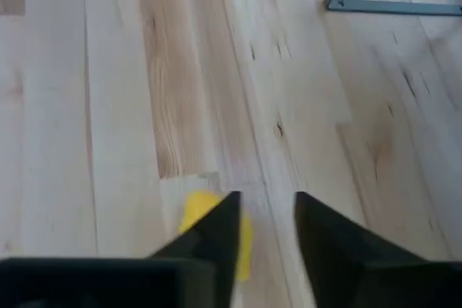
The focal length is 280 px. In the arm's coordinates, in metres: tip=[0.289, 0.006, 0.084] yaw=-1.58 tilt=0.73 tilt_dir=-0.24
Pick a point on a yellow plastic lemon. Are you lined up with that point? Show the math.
Yellow plastic lemon: at (201, 201)
Where the gripper would land if lowered straight down: (228, 226)
Gap right in the picture ≈ -0.021 m
Gap up in the picture ≈ 0.017 m
Picture right, in the arm's axes = (cos(yaw), sin(yaw)) = (cos(-1.58), sin(-1.58)) = (-0.009, -1.000)
Picture up, in the arm's axes = (-sin(yaw), cos(yaw)) = (1.000, -0.009)
Move = gap right * picture right + gap up * picture up = -0.021 * (-0.009, -1.000) + 0.017 * (1.000, -0.009) = (0.017, 0.021) m
Goal = tip + move = (0.289, 0.006) + (0.017, 0.021) = (0.306, 0.027) m
Distance to move = sqrt(0.017^2 + 0.021^2) = 0.027 m
Lined up (within 0.02 m)? 0.027 >= 0.02, so no
